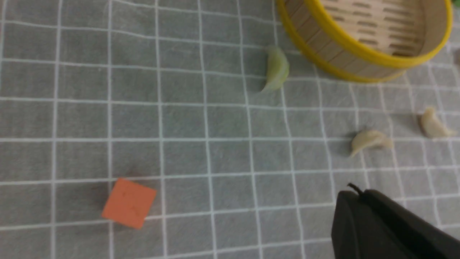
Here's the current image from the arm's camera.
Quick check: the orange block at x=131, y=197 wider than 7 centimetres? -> No.
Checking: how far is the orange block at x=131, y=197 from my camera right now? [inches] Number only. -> 10.8
